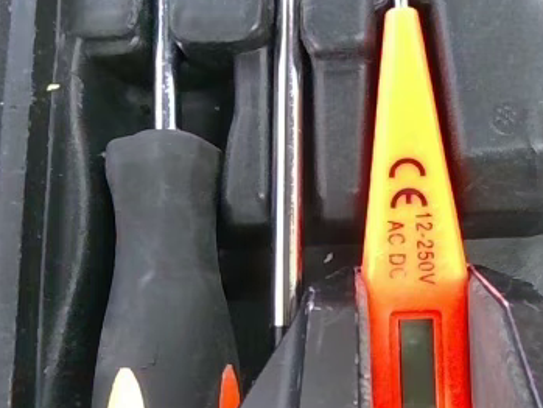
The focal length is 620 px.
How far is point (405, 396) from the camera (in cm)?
9.1
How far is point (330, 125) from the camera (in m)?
0.10
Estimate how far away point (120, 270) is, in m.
0.10
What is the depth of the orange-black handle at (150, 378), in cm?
9.7
